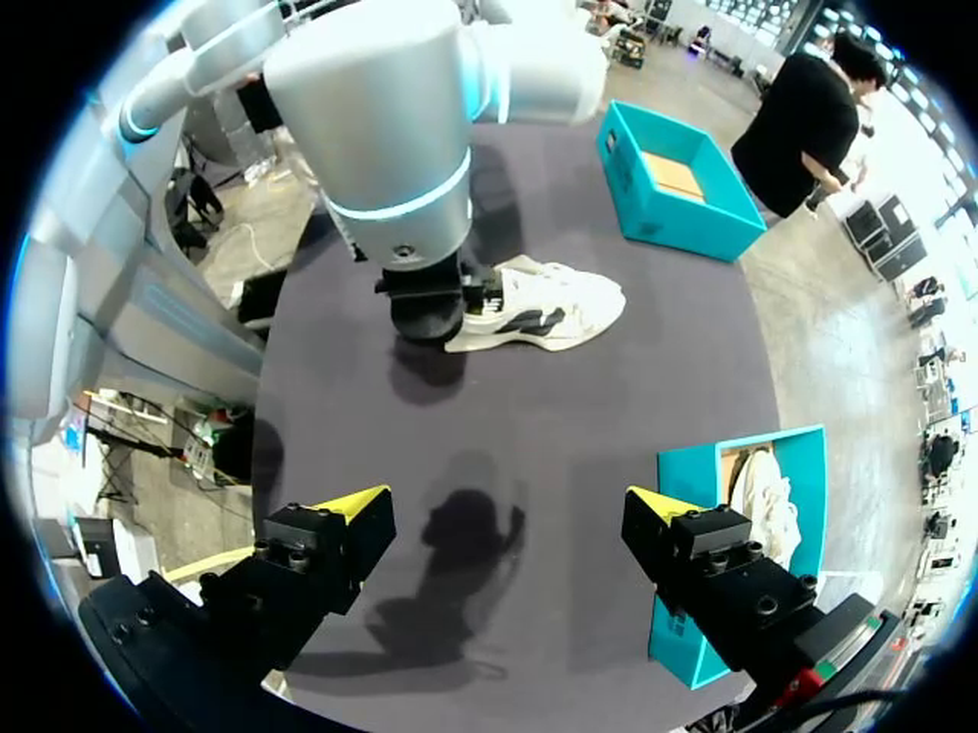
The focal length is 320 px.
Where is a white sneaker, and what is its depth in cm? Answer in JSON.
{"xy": [555, 306], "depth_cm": 41.7}
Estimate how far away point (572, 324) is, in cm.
44.6
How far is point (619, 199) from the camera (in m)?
0.57
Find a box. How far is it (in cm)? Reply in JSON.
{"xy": [722, 225], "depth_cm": 48.0}
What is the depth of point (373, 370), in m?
0.45
